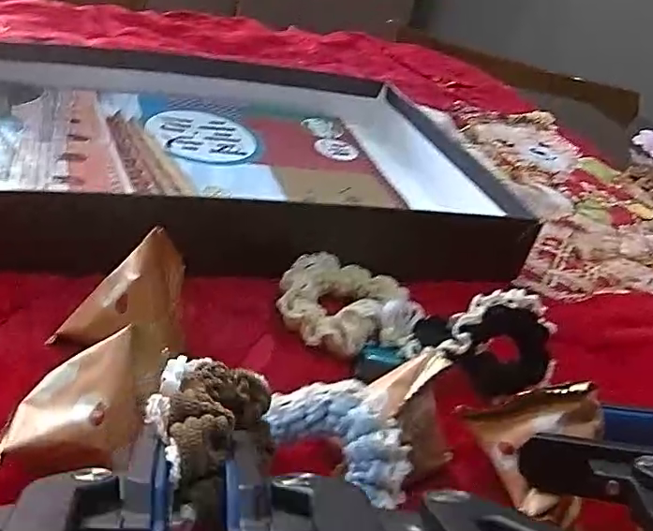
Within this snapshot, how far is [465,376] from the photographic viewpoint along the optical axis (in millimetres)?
309

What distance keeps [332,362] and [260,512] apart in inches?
7.62

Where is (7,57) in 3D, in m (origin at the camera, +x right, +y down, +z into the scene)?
(-0.211, -0.143, 0.420)

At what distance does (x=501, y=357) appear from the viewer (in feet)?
1.036

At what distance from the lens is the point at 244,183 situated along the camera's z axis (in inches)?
15.75

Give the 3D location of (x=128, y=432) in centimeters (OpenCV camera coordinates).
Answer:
(-5.6, 4.8, 19.0)

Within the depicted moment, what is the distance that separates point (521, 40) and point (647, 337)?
4.040 feet

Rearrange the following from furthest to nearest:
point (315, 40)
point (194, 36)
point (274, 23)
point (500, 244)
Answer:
point (274, 23), point (315, 40), point (194, 36), point (500, 244)

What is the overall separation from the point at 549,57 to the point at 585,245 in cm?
105.6

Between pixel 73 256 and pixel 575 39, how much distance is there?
1308 mm

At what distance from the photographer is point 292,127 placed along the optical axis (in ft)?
1.603

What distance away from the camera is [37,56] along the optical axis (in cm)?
42.9

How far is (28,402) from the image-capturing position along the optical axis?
195mm

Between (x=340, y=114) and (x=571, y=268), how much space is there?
0.211 metres

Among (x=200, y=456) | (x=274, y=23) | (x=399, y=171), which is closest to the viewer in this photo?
(x=200, y=456)

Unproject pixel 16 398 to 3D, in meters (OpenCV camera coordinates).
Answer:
(-0.107, 0.047, 0.224)

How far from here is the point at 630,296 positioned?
0.432m

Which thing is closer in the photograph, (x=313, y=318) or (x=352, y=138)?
(x=313, y=318)

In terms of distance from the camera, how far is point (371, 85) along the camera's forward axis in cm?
53.6

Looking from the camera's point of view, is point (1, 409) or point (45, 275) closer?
point (1, 409)

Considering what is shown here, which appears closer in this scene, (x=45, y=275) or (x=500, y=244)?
(x=45, y=275)

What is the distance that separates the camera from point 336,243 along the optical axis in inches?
13.23

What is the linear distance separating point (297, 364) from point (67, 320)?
95 mm
